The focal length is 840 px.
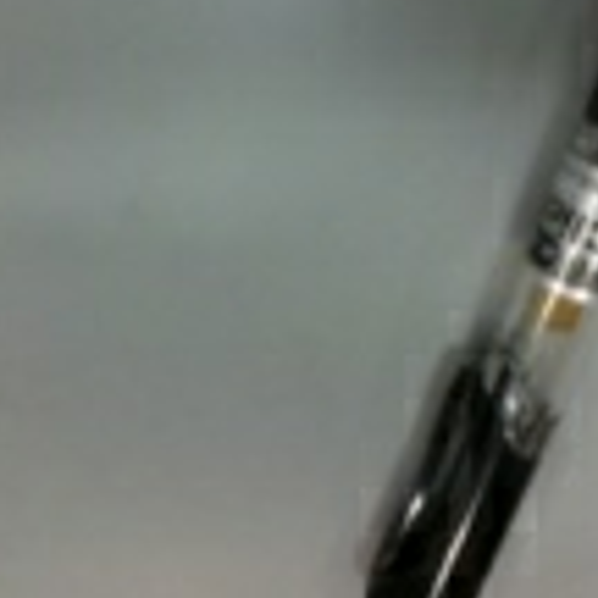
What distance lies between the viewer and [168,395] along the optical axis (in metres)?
0.126

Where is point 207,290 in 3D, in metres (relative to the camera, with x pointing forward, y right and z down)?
(0.118, -0.013, -0.001)

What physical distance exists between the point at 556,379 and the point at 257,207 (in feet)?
0.147

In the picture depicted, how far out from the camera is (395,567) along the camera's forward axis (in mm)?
127

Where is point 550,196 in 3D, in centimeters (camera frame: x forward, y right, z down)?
(9.8, 3.0, -1.2)

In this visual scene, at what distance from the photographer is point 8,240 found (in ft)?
0.387

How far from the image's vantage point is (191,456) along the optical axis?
131mm

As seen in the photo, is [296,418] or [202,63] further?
[296,418]

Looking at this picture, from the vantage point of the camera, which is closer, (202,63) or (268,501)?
(202,63)

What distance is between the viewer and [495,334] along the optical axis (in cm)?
11.3

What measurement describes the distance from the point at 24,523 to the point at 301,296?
0.064 metres

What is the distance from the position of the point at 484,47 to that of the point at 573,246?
25mm

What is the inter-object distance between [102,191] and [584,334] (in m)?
0.068

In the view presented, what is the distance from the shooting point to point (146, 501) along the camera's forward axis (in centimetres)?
13.6

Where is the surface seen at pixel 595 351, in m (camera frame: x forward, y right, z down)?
(0.114, 0.041, 0.007)

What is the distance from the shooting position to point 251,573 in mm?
140

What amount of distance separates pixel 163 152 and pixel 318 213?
0.070 ft

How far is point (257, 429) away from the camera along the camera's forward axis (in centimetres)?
12.7

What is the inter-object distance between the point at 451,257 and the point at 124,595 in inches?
3.29

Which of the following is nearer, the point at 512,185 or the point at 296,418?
the point at 512,185

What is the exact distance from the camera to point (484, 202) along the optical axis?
0.106 m
